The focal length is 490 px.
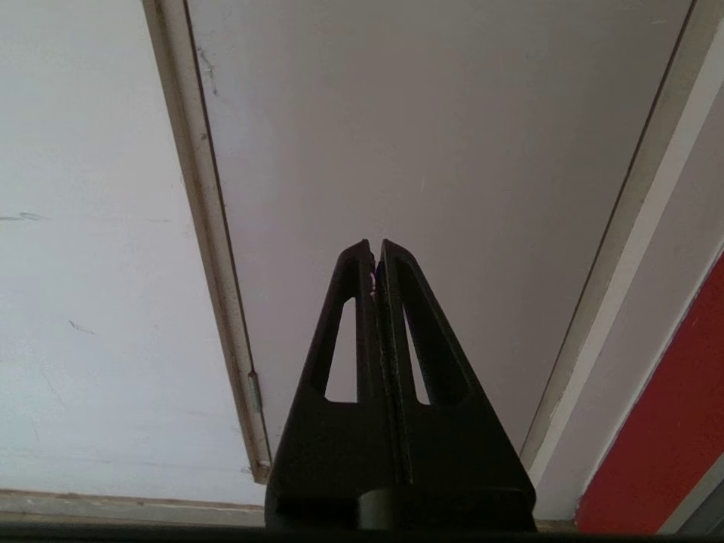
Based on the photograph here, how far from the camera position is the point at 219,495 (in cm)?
109.8

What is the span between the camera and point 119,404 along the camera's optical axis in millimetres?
899

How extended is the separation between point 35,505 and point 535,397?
118.8 cm

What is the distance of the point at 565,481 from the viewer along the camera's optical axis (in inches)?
38.67

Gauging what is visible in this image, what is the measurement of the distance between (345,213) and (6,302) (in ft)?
1.840

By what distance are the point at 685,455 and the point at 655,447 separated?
0.070 m

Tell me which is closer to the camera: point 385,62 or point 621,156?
point 385,62

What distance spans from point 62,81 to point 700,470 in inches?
35.88

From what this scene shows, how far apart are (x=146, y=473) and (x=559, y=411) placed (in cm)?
86.0

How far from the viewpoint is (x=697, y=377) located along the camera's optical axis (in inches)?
26.21

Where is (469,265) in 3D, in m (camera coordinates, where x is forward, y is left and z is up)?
(0.708, -0.151, 0.008)

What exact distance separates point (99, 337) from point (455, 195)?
60.6 centimetres

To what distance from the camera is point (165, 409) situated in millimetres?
899

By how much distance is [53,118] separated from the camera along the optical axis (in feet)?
1.824

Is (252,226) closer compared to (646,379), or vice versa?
(252,226)

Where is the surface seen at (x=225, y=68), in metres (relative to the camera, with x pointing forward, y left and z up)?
(0.548, 0.153, 0.228)

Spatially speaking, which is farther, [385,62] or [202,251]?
[202,251]

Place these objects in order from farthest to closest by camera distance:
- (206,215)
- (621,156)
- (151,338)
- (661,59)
(151,338) → (206,215) → (621,156) → (661,59)

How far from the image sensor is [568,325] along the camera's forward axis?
0.774 metres

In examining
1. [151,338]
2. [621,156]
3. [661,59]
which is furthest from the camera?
[151,338]

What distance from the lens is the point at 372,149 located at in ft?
1.982

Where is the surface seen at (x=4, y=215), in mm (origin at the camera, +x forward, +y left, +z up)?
(642, 488, 77)

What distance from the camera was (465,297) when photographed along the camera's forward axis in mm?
745
